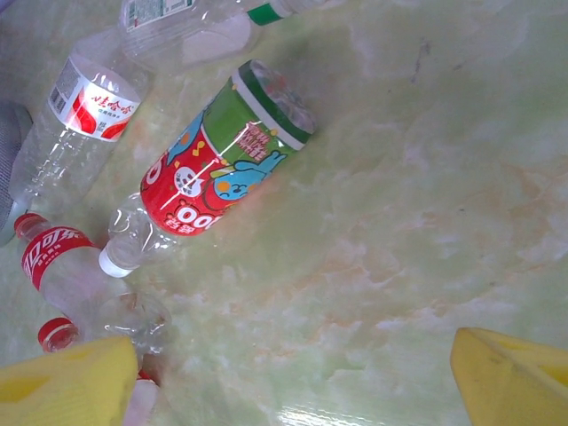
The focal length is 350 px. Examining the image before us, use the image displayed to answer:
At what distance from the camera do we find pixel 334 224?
227 millimetres

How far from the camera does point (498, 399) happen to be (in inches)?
3.00

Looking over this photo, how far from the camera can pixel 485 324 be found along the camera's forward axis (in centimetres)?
17.8

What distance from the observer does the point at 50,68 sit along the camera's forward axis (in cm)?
45.6

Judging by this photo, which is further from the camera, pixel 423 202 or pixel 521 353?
pixel 423 202

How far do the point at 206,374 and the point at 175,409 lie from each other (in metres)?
0.05

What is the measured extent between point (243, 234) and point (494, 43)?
0.20 meters

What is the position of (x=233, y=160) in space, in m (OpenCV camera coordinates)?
(-0.032, -0.032, 0.208)

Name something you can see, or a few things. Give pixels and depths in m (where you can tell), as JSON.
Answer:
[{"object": "green-and-red bottle", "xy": [222, 160], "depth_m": 0.208}, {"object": "clear bottle", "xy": [204, 31]}]

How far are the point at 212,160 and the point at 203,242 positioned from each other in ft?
0.32

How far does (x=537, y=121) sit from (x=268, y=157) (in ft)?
0.47

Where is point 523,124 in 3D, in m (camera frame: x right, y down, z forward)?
(0.123, -0.046, 0.177)

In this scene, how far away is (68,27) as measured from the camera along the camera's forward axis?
0.44 meters

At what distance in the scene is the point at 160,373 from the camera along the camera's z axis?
299 mm

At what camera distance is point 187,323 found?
0.29m

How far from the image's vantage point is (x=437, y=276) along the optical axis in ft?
0.63

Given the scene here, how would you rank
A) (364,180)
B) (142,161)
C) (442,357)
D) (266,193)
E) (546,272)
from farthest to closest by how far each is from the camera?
(142,161)
(266,193)
(364,180)
(442,357)
(546,272)

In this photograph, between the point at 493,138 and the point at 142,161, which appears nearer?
the point at 493,138
